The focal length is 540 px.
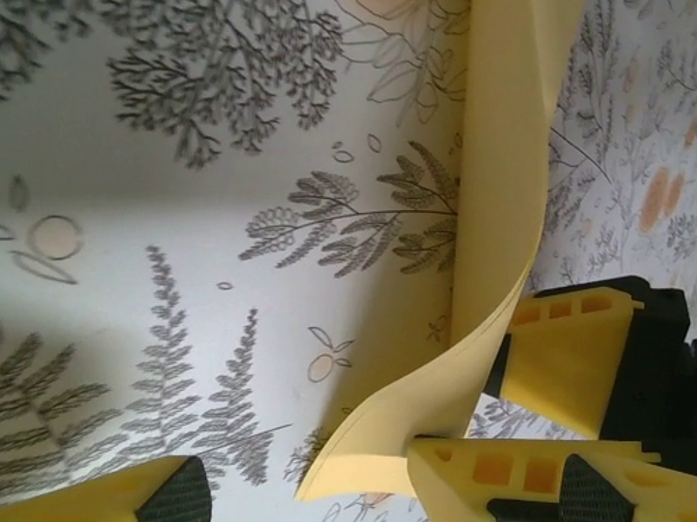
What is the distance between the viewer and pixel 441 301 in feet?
0.57

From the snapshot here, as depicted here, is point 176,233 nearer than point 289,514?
Yes

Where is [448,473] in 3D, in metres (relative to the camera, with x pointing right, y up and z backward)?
(0.025, -0.054, -0.133)

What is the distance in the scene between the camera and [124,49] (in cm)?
8.6

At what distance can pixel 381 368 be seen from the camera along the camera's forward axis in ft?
0.53

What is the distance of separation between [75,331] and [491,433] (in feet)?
0.63

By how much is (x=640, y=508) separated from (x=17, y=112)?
0.10m

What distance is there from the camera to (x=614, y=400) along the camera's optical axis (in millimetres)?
177

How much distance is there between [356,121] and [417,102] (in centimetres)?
2.2

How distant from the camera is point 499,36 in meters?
0.13

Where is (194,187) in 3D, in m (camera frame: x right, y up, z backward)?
(-0.028, 0.013, -0.101)

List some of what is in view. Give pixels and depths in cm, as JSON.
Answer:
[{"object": "paper", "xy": [509, 155], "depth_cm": 13.8}]

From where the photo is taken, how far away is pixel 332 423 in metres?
0.15

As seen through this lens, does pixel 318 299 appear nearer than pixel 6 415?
No

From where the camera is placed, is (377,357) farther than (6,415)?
Yes

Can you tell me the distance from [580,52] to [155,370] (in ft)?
0.57

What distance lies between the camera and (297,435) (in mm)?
142

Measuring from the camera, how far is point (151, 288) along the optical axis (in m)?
0.10
